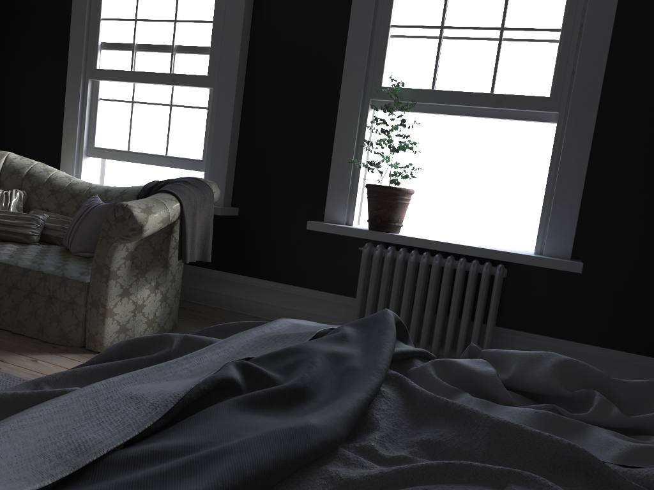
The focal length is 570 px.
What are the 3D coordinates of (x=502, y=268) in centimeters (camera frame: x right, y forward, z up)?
(120, 387, -9)

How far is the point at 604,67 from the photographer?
3.75 m

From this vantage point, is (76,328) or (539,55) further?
(539,55)

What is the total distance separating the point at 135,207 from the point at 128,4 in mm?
2772

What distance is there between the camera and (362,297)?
4230 mm

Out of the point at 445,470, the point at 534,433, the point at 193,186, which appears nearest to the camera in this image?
the point at 445,470

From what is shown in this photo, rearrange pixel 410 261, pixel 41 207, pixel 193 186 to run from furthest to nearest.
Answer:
pixel 41 207 → pixel 410 261 → pixel 193 186

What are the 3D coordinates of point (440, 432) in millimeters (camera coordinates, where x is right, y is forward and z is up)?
(245, 1224, -382)

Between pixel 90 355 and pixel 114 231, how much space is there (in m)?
0.77

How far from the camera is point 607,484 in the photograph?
1.06 m

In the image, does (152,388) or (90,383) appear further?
(90,383)

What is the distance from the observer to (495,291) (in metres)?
3.84

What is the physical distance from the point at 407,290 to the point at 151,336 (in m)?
2.68

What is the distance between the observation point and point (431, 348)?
4.12 meters

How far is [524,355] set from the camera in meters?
1.59

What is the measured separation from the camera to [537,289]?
13.5ft

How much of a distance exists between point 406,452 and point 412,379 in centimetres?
43

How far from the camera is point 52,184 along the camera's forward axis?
484cm

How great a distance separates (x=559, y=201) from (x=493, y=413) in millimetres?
2904

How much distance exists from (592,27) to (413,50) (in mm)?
1214

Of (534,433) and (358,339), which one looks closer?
(534,433)

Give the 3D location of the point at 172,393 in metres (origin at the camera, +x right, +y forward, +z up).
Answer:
(-0.32, 1.15, -0.28)

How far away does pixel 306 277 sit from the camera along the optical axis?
4.76 meters
